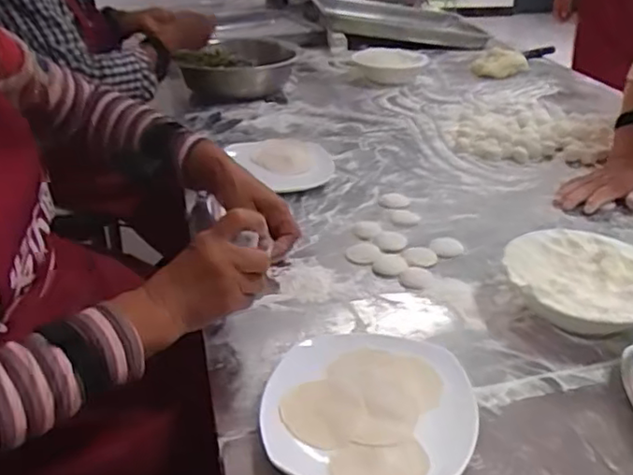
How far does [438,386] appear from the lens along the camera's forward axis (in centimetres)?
57.3

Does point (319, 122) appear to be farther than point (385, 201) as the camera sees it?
Yes

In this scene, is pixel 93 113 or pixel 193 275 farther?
pixel 93 113

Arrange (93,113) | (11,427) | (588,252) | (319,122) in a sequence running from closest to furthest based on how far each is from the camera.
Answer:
1. (11,427)
2. (588,252)
3. (93,113)
4. (319,122)

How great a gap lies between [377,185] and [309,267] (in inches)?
10.94

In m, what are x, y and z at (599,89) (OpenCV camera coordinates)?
(0.673, -0.352, 1.473)

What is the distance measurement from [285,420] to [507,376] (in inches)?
8.77

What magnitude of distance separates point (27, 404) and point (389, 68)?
116.7cm

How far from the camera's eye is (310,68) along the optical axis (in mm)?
1591

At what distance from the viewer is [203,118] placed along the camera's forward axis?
122.5 cm

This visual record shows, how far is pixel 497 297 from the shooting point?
2.336 ft

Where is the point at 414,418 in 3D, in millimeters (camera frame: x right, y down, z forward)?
(85, 156, 542)

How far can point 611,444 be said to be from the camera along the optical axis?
529 mm

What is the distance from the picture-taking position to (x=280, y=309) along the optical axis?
704 mm

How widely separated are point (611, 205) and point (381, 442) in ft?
1.92

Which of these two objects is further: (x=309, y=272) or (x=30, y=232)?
(x=309, y=272)

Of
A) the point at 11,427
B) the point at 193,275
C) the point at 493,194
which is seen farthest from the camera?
the point at 493,194

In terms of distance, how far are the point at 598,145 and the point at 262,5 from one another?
1.63 meters

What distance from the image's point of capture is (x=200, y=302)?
1.941 feet

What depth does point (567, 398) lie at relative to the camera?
1.903 ft

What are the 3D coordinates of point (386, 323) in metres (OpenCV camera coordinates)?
(0.076, 0.093, 0.681)

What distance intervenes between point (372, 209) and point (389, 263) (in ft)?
0.50

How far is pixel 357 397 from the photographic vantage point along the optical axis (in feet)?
1.84
